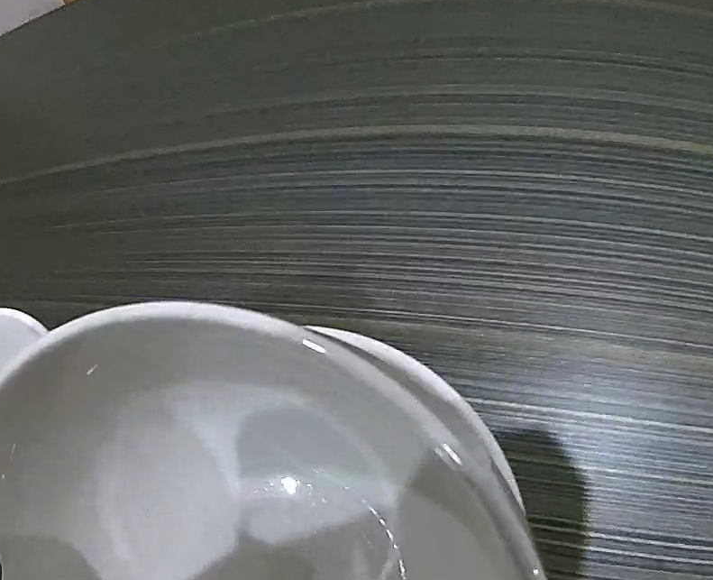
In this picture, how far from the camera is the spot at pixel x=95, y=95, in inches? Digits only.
11.2
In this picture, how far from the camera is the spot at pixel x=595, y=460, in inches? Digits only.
6.3
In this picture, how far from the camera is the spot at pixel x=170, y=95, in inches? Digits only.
10.3
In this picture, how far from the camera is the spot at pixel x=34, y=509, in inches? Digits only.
3.9
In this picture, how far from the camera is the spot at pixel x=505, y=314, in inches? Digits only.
7.2
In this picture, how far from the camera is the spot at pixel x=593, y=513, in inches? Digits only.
6.1
